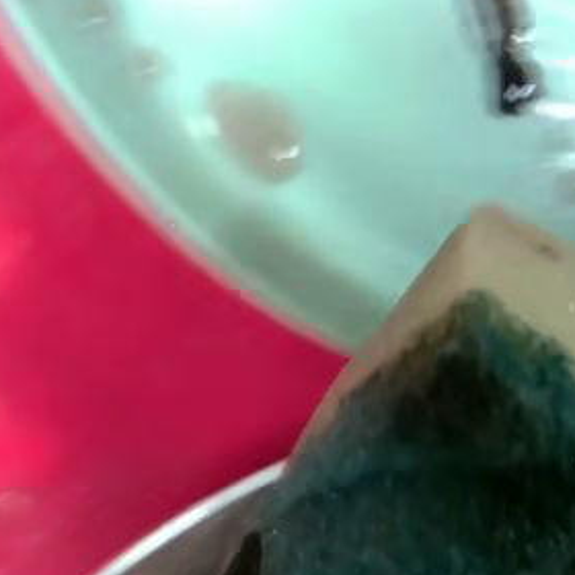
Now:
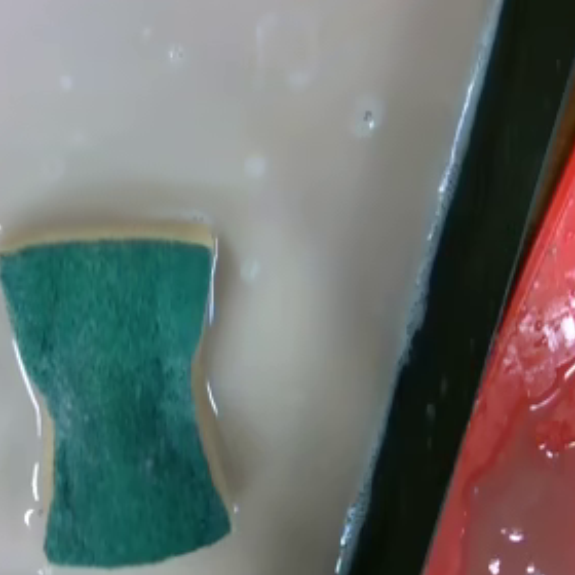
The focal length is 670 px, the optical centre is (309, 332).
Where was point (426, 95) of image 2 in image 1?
out of view
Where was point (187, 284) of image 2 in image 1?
out of view
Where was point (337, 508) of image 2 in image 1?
out of view
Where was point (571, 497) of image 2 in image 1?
out of view
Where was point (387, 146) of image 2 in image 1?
out of view
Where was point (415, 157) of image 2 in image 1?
out of view
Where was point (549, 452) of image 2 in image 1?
out of view
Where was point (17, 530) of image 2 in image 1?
out of view
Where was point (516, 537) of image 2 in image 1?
out of view
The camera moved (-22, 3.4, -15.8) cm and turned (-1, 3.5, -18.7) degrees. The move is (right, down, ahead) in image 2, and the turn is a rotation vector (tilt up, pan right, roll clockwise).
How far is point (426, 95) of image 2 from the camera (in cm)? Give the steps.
Same point in image 1: out of view, so can't triangulate
Depth by eye ≈ 20.3 cm
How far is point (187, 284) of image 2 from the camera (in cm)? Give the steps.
Same point in image 1: out of view, so can't triangulate
Depth by eye ≈ 17.2 cm
